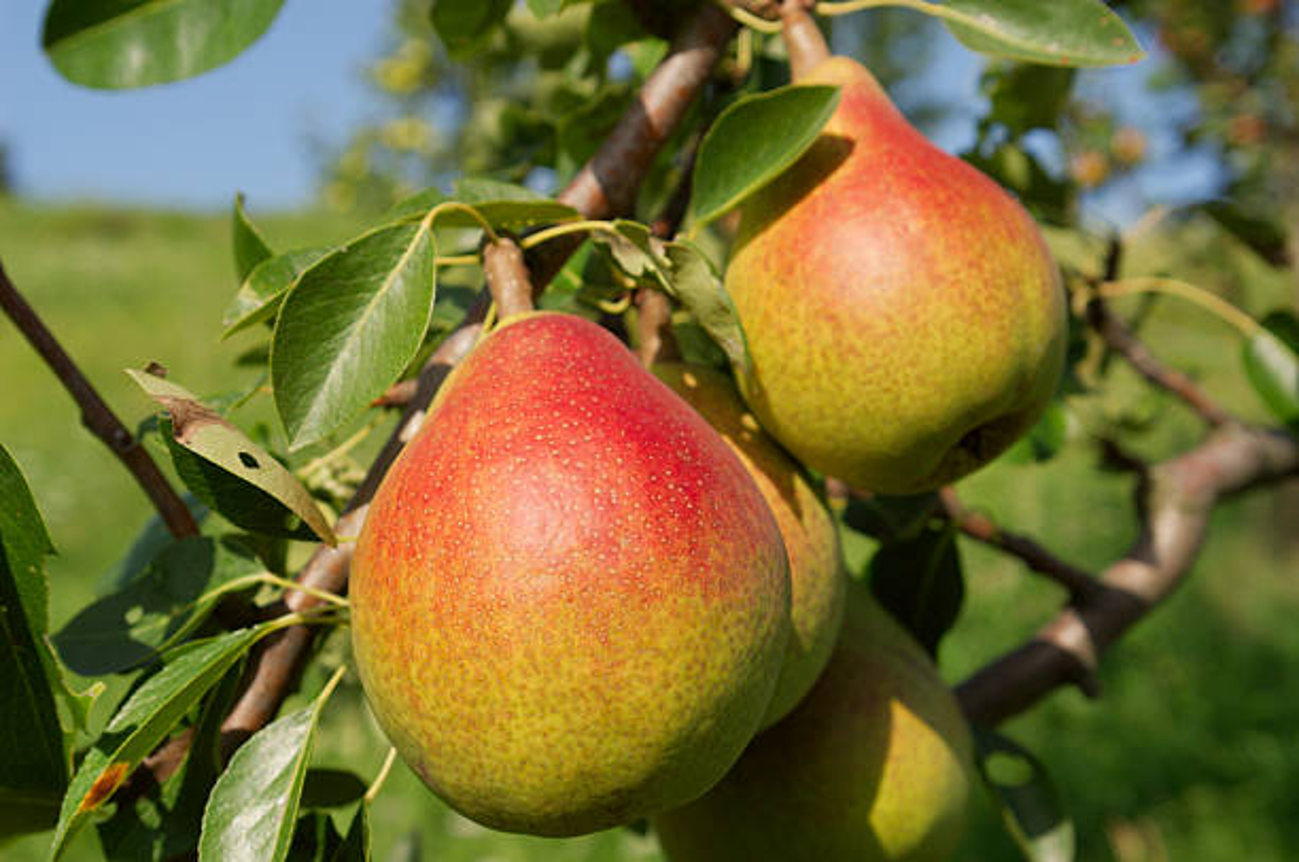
Q1. is the green leaf near (351, 328) thinner than 0.05 metres across
A1. Yes.

Q2. How wide must the gripper open to fit around the ripe pear near (567, 589) (m)?
A2. Something like 0.072 metres.

Q3. Give me the longest visible dimension of the sunlit leaf near (232, 468). Answer in m.
A3. Roughly 0.047 metres at its longest.

Q4. i need the depth for the sunlit leaf near (232, 468)
Answer in m.
A4. It's roughly 0.300 metres from the lens.

